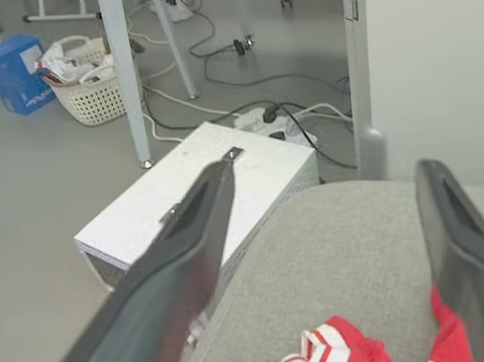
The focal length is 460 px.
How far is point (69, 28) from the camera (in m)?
1.843
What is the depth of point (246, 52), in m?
1.542
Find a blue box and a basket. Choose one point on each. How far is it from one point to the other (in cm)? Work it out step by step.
Blue box: pixel (7, 59), depth ≈ 128.3 cm
Basket: pixel (94, 104), depth ≈ 123.9 cm
Offset in the image plane ≈ 30.4 cm
Depth offset = 128.3 - 123.9 = 4.4 cm
Distance = sqrt(offset in the image plane^2 + depth offset^2) = sqrt(30.4^2 + 4.4^2) = 30.7 cm
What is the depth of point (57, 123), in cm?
131.3
